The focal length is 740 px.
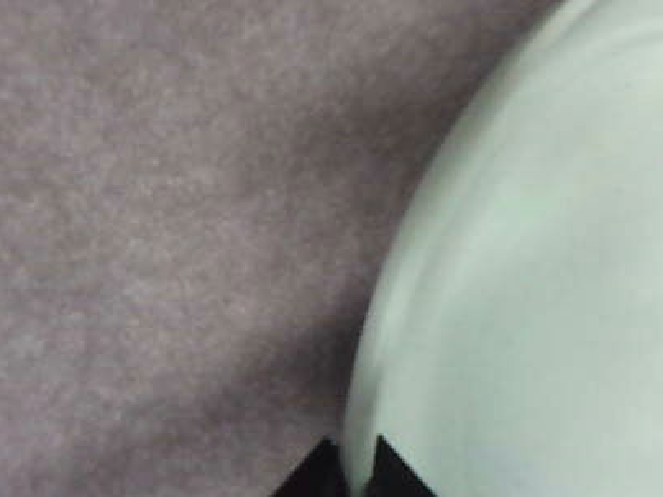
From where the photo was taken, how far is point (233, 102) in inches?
6.29

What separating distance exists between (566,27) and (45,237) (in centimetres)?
10.8

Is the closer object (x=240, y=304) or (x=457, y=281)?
(x=457, y=281)

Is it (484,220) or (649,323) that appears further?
(649,323)

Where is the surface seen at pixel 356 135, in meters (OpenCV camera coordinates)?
(0.006, -0.025, 0.166)

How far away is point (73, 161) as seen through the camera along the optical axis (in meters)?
0.15

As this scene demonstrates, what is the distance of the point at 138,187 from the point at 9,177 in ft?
0.08

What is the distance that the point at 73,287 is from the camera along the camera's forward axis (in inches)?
6.19

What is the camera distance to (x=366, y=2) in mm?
163

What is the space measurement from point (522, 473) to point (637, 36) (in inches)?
3.45

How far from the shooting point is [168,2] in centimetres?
15.6

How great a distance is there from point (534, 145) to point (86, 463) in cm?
11.5

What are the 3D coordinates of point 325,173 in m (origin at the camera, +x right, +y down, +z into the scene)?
(-0.001, -0.017, 0.165)

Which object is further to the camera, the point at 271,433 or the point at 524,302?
the point at 271,433

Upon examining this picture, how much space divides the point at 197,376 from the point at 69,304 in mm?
31

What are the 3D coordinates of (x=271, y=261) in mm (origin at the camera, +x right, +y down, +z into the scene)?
(-13, 3, 166)

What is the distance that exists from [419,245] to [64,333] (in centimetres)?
8.3

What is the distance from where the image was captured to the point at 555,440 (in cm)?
15.4

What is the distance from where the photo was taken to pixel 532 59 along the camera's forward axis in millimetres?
126

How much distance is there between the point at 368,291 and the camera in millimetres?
172

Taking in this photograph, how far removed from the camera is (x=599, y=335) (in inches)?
6.08
